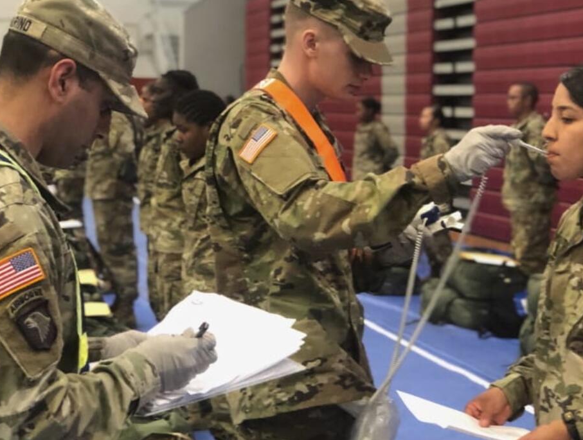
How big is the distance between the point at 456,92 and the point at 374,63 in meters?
8.39

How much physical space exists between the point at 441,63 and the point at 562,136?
29.4 feet

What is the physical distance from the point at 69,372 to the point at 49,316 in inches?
8.0

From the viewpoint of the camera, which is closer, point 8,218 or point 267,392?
point 8,218

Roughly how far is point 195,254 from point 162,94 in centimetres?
169

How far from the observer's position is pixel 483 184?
2030 mm

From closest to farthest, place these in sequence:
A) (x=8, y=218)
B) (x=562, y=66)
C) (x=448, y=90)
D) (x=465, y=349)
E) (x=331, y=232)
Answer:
1. (x=8, y=218)
2. (x=331, y=232)
3. (x=465, y=349)
4. (x=562, y=66)
5. (x=448, y=90)

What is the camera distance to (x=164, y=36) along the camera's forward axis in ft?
57.0

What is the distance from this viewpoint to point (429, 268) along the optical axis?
311 inches

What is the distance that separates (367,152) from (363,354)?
7833 mm

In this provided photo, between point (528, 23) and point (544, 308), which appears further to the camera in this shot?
point (528, 23)

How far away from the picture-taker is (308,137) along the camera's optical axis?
6.74 feet

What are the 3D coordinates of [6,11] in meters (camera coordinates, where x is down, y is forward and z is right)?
(-4.00, 16.91, -5.47)

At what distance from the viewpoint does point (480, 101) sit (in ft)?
31.6

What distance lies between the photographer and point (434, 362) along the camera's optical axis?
18.7ft

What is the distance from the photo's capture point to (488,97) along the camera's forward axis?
9497 millimetres

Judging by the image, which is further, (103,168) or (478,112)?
(478,112)

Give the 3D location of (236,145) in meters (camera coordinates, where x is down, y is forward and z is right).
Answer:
(-0.17, 2.00, -0.13)

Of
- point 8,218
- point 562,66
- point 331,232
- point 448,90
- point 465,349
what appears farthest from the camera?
point 448,90

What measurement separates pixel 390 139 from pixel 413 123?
1303mm

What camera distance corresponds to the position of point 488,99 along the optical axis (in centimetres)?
950

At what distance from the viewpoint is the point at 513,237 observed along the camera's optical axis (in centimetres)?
765

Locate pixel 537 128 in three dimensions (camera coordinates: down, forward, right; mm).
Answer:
(-756, 7080, 2039)
